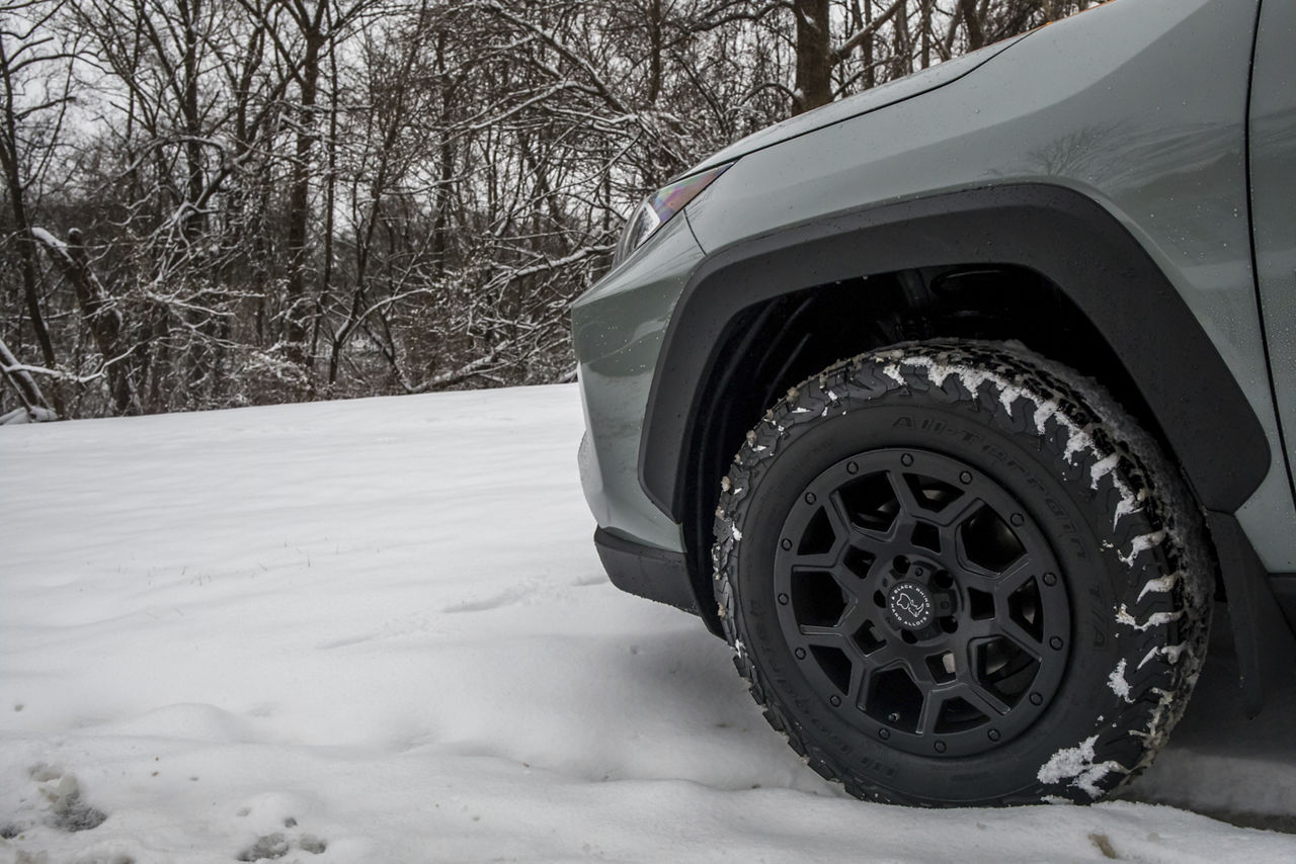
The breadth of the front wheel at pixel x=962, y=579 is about 71 cm.
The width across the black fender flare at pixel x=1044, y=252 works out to 83 cm.
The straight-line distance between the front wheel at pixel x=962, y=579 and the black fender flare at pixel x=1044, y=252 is 49 cm.
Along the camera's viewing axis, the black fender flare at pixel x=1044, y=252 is 157 cm out.
